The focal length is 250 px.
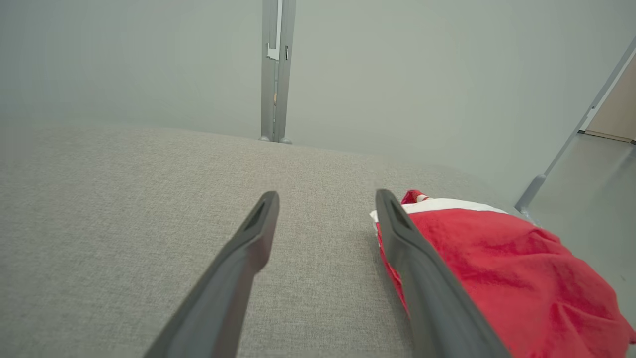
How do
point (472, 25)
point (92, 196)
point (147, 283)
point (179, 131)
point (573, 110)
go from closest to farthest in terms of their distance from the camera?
point (147, 283)
point (92, 196)
point (179, 131)
point (472, 25)
point (573, 110)

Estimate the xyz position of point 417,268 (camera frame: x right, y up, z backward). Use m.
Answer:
(0.028, -0.026, -0.070)

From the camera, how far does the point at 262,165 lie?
35.7cm

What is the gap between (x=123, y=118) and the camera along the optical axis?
0.72m

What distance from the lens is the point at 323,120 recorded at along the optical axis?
74.2cm

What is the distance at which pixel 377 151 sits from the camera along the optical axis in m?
0.80

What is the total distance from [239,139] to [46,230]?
0.28 metres

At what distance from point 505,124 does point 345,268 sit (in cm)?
80.6

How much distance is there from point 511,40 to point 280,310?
84.6cm

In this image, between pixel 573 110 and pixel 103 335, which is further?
pixel 573 110

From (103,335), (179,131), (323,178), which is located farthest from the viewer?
(179,131)

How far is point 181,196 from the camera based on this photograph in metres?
0.27

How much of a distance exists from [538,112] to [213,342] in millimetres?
1003

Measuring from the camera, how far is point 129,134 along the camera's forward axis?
391 millimetres

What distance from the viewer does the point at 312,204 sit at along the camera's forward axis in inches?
11.66

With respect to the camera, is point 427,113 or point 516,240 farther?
point 427,113

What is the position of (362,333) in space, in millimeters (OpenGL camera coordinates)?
(33, -118, -185)

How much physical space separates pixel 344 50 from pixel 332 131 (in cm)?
22.6

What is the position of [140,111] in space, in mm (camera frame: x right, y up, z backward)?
(-528, 200, -708)

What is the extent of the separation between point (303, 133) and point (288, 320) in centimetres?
63.3

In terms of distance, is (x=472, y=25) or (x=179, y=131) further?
(x=472, y=25)

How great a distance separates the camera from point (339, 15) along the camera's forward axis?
60.1 cm

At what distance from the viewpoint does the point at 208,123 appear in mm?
732
